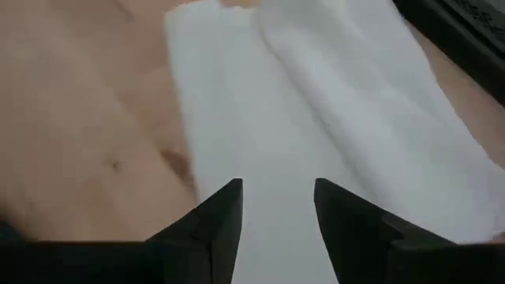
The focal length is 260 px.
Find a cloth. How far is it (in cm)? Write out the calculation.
Pixel: (312, 99)
Edge pixels: (193, 158), (447, 102)
Span in pixels = sqrt((447 - 193)^2 + (158 - 102)^2) = 260 px
True span: about 20.2 cm
Depth = focal length * true span / span in pixels = 260 * 20.2 / 260 = 20.2 cm
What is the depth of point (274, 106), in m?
0.19
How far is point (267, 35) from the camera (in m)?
0.21
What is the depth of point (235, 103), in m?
0.19
